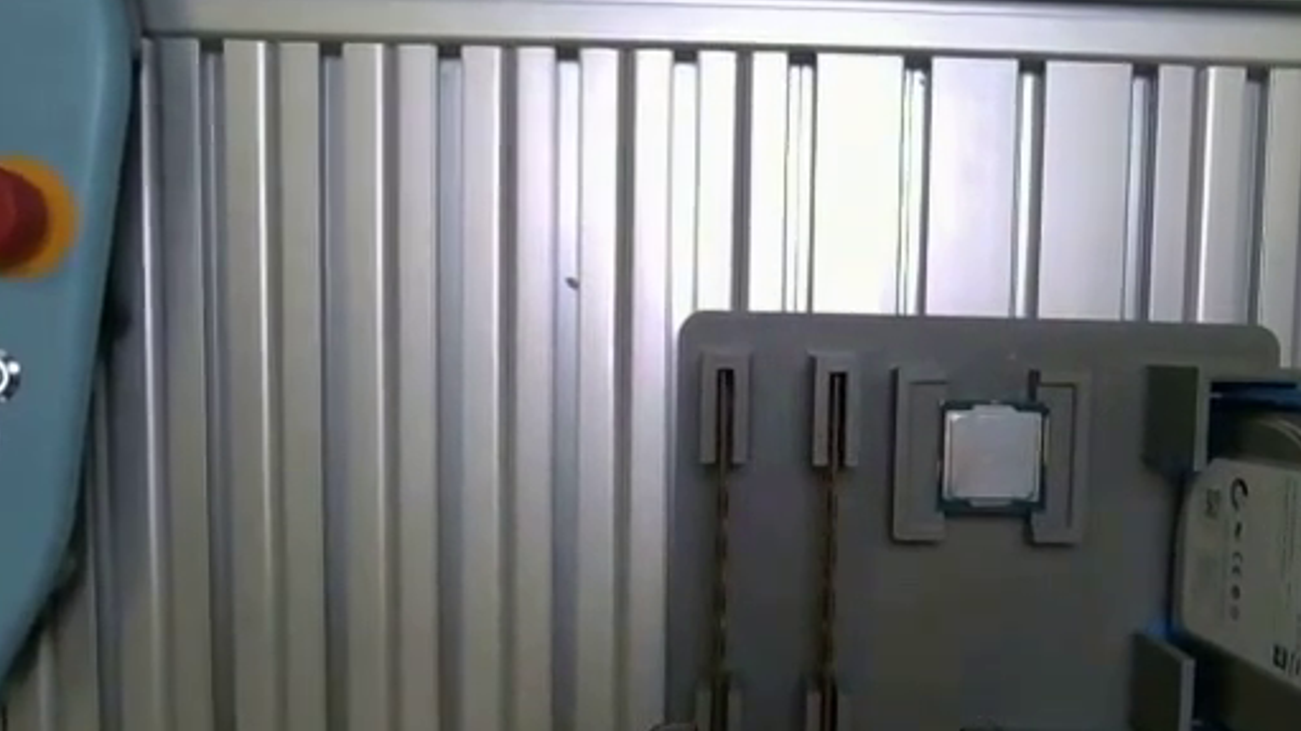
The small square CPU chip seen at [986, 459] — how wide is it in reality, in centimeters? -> About 3.3 centimeters.
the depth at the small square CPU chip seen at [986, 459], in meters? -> 0.332 meters or so.
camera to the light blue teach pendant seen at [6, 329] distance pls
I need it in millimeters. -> Its depth is about 308 millimeters.
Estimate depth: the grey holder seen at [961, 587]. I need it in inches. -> The camera is 13.6 inches from the grey holder seen at [961, 587].
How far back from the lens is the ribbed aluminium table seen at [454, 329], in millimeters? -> Estimated at 345 millimeters.
